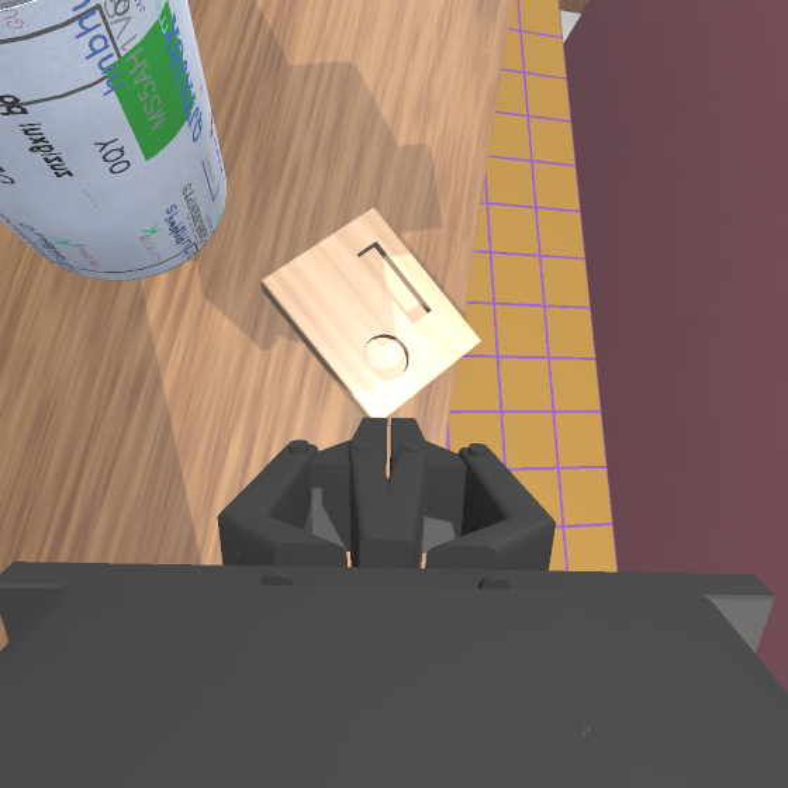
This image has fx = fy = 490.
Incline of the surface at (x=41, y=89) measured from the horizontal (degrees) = 90
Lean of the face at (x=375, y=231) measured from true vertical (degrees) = 90
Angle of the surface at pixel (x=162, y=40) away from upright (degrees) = 0
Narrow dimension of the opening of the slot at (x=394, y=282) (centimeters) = 1
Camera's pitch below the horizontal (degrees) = 75
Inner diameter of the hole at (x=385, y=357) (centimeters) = 2
